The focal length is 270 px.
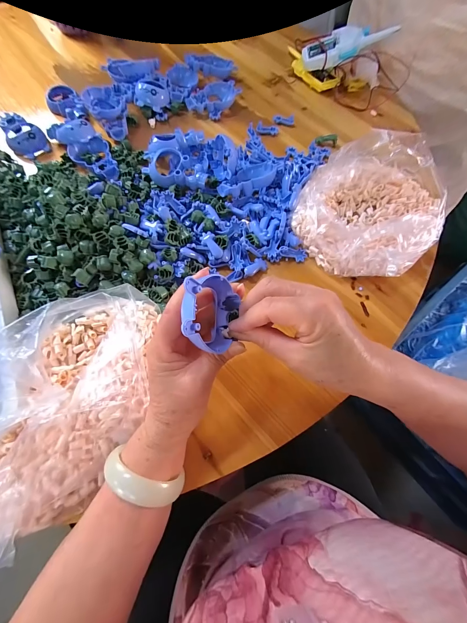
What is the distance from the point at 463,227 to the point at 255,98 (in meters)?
1.14

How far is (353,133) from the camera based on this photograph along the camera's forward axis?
511 millimetres

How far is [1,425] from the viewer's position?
215 millimetres

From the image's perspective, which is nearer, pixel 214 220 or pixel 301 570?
pixel 301 570

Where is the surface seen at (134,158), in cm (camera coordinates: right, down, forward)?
(-16.2, -25.1, 43.7)

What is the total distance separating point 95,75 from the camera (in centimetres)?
55.1

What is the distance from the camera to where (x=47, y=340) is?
0.29 meters

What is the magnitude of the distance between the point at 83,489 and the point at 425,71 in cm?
87.5

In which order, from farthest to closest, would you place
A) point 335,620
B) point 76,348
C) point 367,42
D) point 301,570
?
1. point 367,42
2. point 76,348
3. point 301,570
4. point 335,620

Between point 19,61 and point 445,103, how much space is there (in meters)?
0.89

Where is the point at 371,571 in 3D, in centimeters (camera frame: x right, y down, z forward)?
(10.1, 19.0, 19.5)

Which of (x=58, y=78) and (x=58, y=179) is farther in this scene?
(x=58, y=78)

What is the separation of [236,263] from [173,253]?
0.08 meters

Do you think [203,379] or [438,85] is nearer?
[203,379]

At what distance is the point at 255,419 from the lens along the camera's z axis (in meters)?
0.29

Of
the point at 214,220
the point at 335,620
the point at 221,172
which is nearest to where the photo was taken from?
the point at 335,620

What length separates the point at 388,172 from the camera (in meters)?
0.41

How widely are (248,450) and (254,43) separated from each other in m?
0.87

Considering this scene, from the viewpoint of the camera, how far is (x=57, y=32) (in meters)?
0.63

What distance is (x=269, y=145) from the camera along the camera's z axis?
47.4 centimetres

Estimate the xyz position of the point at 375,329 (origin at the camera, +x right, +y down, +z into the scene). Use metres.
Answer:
(0.181, 0.023, 0.340)

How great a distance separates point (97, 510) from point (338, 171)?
46.2 cm

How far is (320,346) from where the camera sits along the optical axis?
0.18 metres
